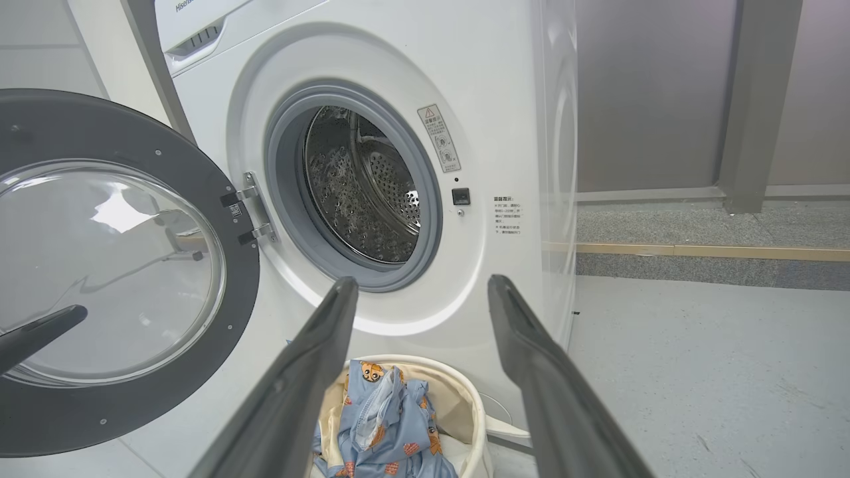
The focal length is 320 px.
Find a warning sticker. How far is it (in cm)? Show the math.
Pixel: (429, 113)
Opposite edges: (427, 107), (454, 171)
Size in the image = sqrt((454 - 427)^2 + (171 - 107)^2) = 69 px
Actual size ≈ 8.2 cm
Depth = focal length * actual size / size in the image = 320 * 8.2 / 69 = 38.0 cm
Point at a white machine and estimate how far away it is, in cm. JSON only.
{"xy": [382, 110], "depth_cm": 41.2}
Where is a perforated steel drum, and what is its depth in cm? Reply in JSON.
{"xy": [361, 186], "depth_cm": 88.7}
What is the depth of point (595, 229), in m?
1.052
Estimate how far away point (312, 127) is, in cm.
59.2
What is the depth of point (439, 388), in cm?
52.3
